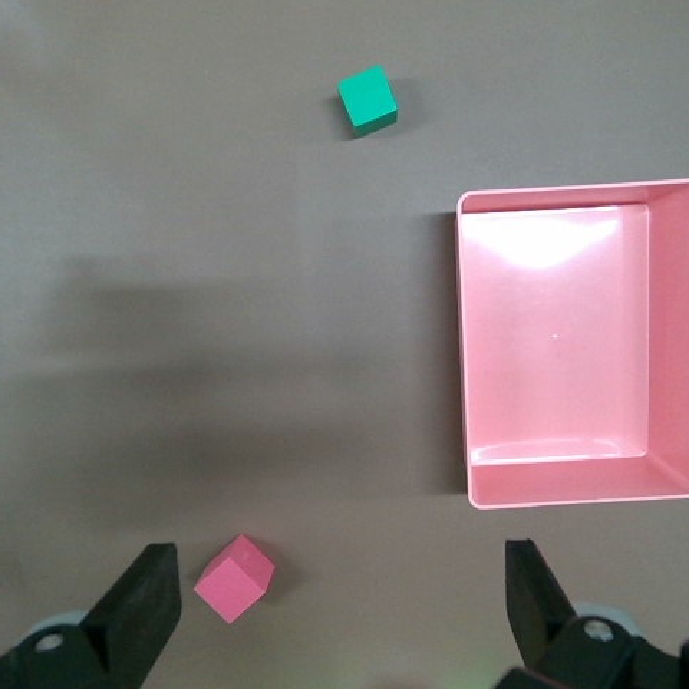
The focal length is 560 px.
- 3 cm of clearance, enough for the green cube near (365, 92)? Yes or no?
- no
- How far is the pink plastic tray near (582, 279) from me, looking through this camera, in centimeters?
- about 64.0 cm
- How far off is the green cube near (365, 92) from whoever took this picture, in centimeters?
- about 57.0 cm
